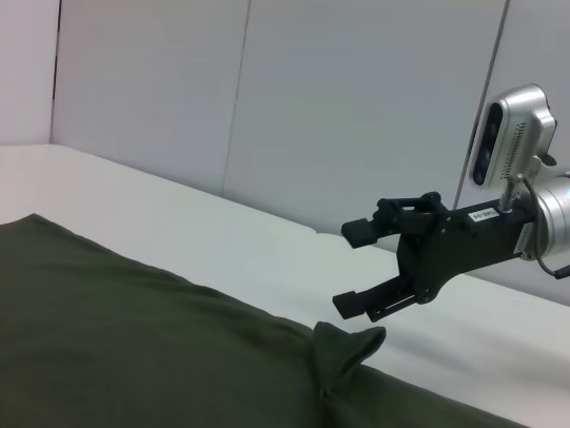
1. distance camera pixel (x=307, y=361)
Use a full sentence.
From the viewpoint of this photo, pixel (x=307, y=361) is 20.9in away.
2. distance camera pixel (x=379, y=375)
Use a full sentence.
From the viewpoint of this photo, pixel (x=379, y=375) is 20.0in away.
3. distance camera pixel (x=277, y=96)
Use a full sentence.
From the viewpoint of this photo, pixel (x=277, y=96) is 38.5in away.
